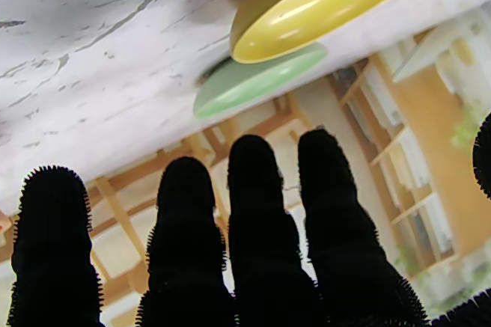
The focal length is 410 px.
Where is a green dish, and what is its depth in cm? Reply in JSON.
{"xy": [240, 82], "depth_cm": 23.2}
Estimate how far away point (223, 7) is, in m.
0.17
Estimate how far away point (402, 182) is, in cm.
71.3
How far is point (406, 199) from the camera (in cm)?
71.7
